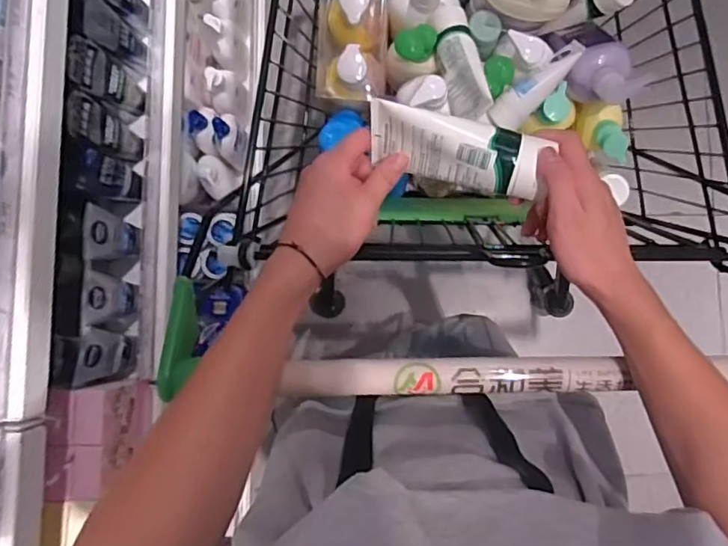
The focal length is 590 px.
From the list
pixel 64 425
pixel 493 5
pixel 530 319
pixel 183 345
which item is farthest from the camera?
pixel 530 319

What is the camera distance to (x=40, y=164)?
624 mm

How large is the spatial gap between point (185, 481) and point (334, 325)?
3.153 ft

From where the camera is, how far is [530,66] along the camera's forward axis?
70.1cm

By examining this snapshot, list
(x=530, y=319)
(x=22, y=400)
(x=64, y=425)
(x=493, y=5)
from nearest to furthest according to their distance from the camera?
(x=22, y=400) < (x=493, y=5) < (x=64, y=425) < (x=530, y=319)

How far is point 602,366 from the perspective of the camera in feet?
1.386

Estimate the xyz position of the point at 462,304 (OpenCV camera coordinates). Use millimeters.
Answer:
(229, 71, 1331)

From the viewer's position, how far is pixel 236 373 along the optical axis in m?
0.394

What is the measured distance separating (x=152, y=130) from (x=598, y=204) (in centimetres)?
71.8

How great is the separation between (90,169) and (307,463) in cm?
54.2

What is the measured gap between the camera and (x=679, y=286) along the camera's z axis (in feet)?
4.064

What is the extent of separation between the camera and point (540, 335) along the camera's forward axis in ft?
4.157

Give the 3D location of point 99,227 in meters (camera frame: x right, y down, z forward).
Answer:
(-0.339, -0.061, 0.823)

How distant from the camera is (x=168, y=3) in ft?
3.127

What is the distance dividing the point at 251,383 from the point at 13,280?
340 millimetres

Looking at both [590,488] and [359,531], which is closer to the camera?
[359,531]

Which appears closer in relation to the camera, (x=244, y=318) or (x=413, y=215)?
(x=244, y=318)

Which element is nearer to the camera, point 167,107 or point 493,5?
point 493,5

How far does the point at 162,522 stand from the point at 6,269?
367mm

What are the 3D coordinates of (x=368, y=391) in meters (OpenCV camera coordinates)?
(0.005, 0.086, 0.436)

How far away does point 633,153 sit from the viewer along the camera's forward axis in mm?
711

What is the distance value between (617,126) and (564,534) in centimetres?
56.5

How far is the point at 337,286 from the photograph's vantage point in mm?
1315
